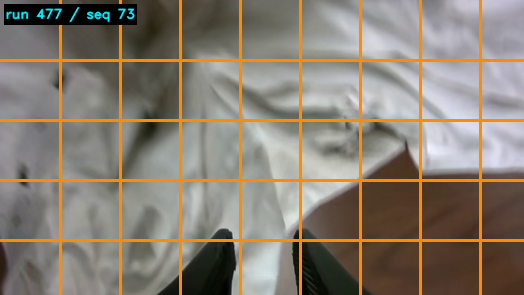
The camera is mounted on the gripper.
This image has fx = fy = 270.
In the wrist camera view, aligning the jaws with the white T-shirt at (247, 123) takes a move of 1.0 centimetres left and 1.4 centimetres up.
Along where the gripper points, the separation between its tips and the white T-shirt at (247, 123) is 8.2 centimetres.
